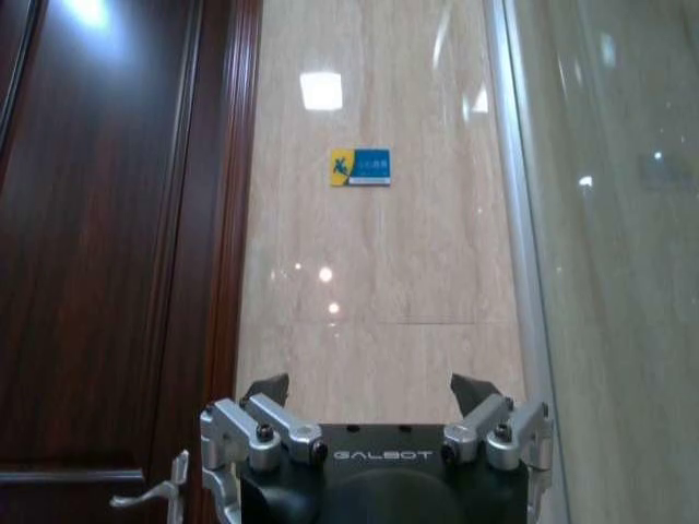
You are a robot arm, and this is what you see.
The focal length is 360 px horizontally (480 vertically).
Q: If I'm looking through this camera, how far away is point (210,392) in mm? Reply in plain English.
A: It's about 571mm away.
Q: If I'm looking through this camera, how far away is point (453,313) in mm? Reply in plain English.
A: It's about 623mm away.
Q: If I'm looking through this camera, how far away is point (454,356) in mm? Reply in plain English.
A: It's about 606mm away.
